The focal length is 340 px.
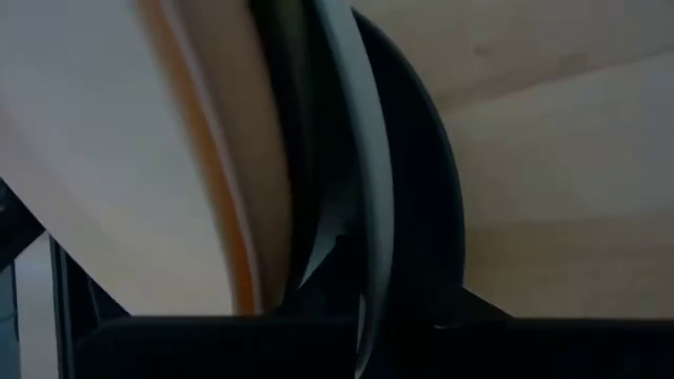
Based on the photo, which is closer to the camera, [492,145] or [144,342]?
[144,342]

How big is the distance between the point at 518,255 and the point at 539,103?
52mm

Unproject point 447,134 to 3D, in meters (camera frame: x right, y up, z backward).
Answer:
(0.041, 0.022, -0.129)

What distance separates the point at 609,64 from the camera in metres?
0.104

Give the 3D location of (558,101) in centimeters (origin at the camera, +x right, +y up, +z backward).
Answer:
(7.2, 3.0, -11.1)

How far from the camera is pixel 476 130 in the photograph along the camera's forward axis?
4.87 inches

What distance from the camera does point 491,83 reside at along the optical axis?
121 mm

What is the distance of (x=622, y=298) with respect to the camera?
0.105 metres

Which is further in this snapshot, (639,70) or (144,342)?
(639,70)

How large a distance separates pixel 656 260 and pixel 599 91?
0.177 ft

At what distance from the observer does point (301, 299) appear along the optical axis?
64 mm

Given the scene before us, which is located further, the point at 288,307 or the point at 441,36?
the point at 441,36

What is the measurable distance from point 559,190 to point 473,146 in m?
0.031

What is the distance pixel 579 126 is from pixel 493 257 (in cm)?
5.1

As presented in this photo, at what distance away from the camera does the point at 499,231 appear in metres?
0.121

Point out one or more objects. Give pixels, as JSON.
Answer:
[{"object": "black plate", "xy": [422, 190]}]

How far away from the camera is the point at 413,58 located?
134 mm

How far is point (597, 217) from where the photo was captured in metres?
0.107
